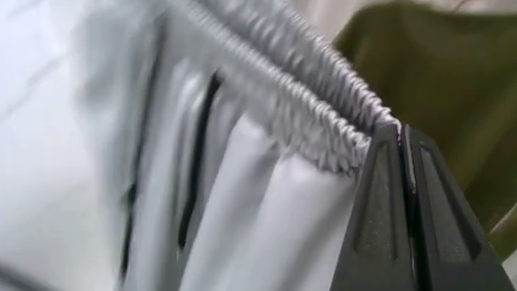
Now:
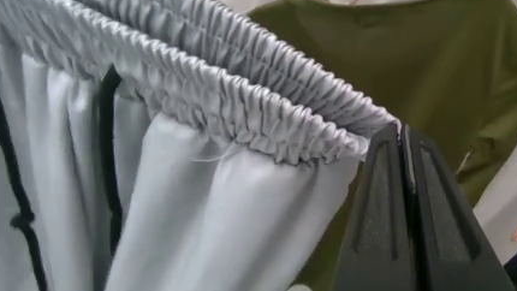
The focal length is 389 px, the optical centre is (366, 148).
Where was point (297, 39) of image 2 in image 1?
[398, 38]
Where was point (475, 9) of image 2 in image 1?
out of view
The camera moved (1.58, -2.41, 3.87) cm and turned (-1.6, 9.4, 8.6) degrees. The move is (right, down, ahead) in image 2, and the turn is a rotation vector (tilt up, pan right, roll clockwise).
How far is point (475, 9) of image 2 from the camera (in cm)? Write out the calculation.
Match in image 1: out of view, so can't triangulate
Estimated depth ~ 42.5 cm
